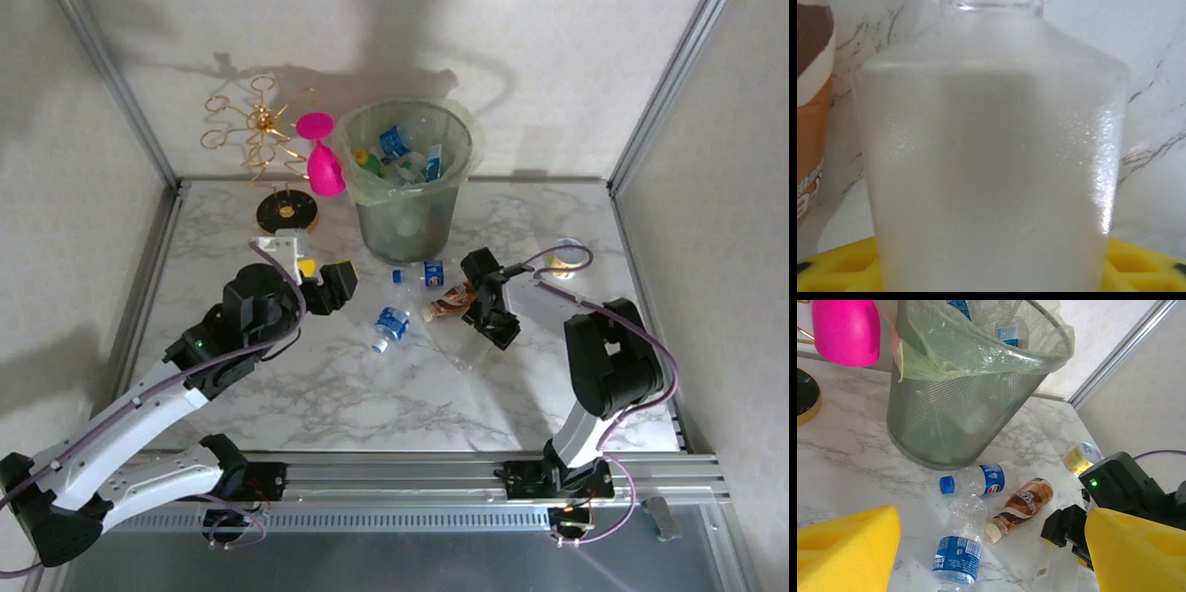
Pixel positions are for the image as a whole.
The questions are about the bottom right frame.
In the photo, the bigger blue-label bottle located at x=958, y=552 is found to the left of the gripper.
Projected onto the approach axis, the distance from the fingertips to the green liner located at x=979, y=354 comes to 0.191 meters.
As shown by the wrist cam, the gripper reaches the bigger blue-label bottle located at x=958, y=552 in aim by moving down.
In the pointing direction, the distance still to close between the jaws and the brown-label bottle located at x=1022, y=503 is 0.256 meters.
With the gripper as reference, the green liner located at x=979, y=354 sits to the left.
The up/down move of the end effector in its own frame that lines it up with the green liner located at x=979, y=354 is 0.033 meters up.
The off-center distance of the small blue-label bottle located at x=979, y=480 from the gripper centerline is 0.026 meters to the left.
